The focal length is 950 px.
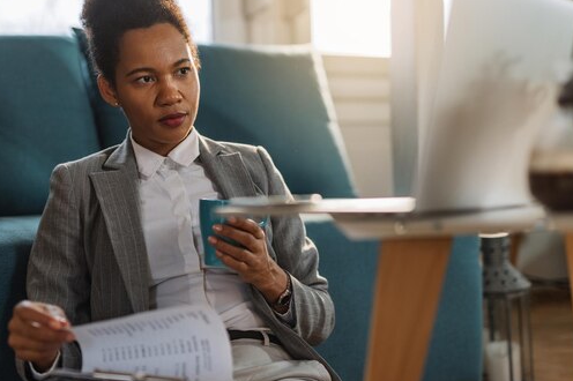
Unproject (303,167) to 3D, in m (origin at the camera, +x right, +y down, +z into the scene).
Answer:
(0.04, -0.05, 2.31)

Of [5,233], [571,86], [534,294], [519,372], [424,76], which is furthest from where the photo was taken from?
[534,294]

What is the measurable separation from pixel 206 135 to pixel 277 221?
78cm

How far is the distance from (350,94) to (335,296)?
125cm

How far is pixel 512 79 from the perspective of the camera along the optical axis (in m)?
1.00

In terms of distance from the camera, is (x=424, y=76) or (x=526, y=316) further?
(x=424, y=76)

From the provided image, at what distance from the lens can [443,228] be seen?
88cm

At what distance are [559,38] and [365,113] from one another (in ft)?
6.83

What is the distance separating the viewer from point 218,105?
89.5 inches

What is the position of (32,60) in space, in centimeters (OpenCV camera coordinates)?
(-57, -29, 212)

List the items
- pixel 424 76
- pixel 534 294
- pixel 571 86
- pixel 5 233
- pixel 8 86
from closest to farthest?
pixel 571 86 < pixel 5 233 < pixel 8 86 < pixel 424 76 < pixel 534 294

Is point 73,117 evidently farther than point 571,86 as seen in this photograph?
Yes

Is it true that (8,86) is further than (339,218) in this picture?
Yes

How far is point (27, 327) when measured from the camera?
3.75 feet

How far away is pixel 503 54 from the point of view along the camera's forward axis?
3.25 ft

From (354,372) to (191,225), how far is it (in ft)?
2.51

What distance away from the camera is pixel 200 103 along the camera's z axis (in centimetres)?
225

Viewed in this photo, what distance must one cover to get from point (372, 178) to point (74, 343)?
198 centimetres

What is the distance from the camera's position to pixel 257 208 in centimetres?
95

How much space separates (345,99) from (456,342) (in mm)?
1137

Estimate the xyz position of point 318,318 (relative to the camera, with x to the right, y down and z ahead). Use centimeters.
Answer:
(5, 19, 143)

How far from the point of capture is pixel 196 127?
221 centimetres

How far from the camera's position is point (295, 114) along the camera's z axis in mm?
2384
